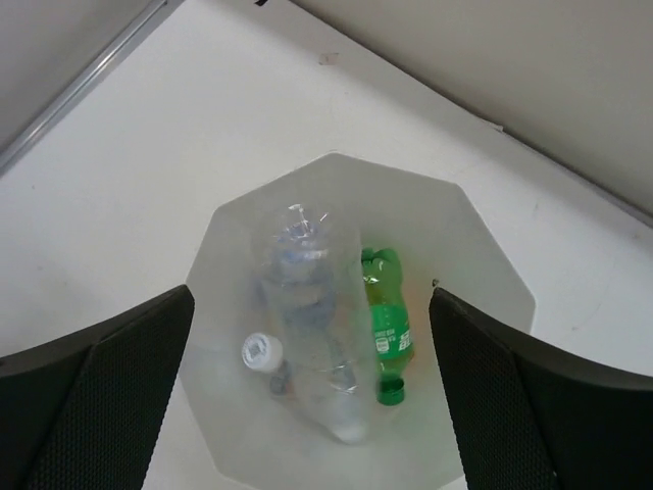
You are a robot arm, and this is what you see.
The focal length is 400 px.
more distant of point (468, 346) / the bin @ (482, 274)	bin @ (482, 274)
point (279, 184) depth estimate (cm)	26.7
point (31, 98) farther than point (384, 315) by (cm)	27.1
estimated depth of point (65, 236) (cm)	57.3
viewer distance to point (210, 359) (cm)	27.9
